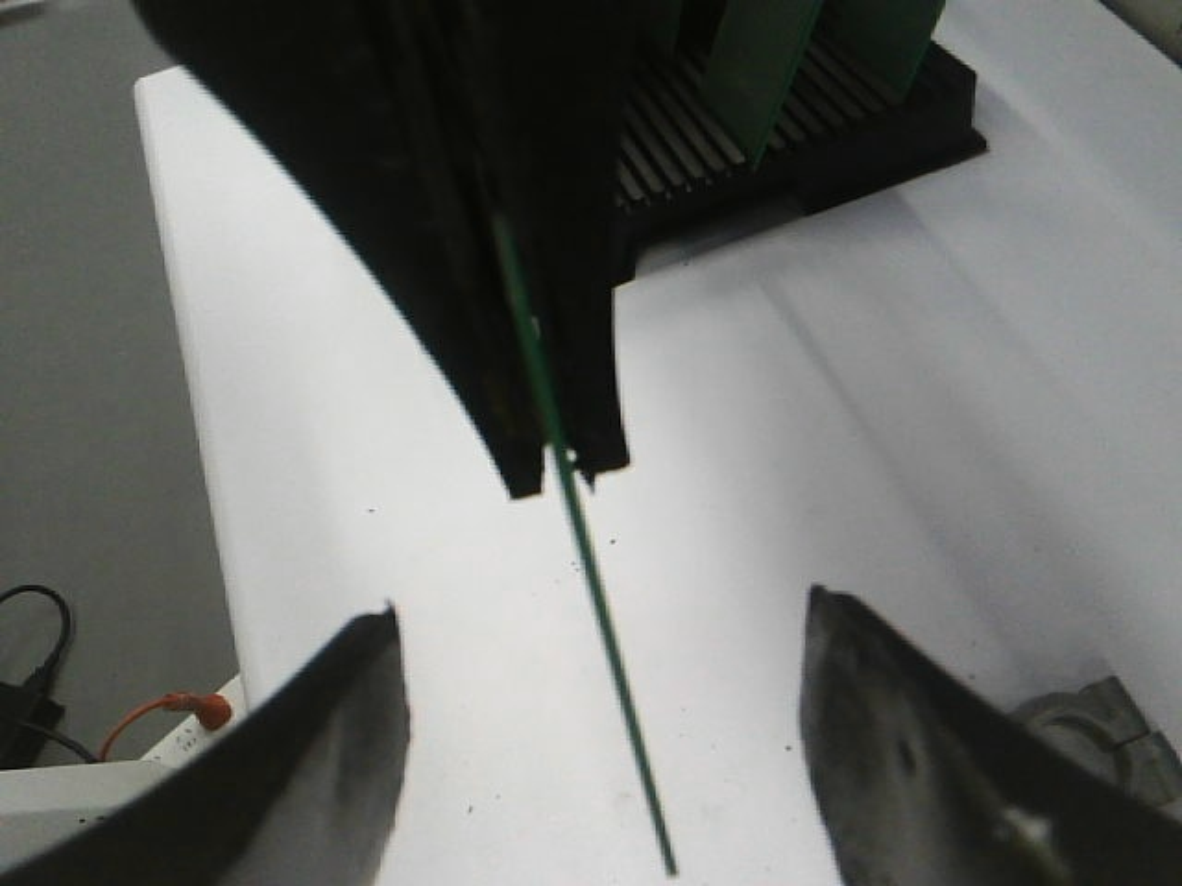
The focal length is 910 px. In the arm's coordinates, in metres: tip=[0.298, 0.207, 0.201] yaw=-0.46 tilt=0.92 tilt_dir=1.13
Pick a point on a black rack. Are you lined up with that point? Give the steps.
Black rack: pixel (846, 139)
Going straight down, the gripper lands at: (632, 865)
Gap right in the image: about 0.104 m
Gap up in the image: about 0.277 m
Image right, in the arm's axes = (cos(yaw), sin(yaw)) = (cos(-0.46), sin(-0.46)) = (0.896, -0.444)
Image up, in the arm's axes = (-sin(yaw), cos(yaw)) = (0.444, 0.896)
Move = gap right * image right + gap up * image up = 0.104 * (0.896, -0.444) + 0.277 * (0.444, 0.896) = (0.216, 0.202) m
Goal = tip + move = (0.298, 0.207) + (0.216, 0.202) = (0.514, 0.409) m
Distance to move = sqrt(0.216^2 + 0.202^2) = 0.296 m
Lined up (within 0.02 m)? 0.296 >= 0.02, so no
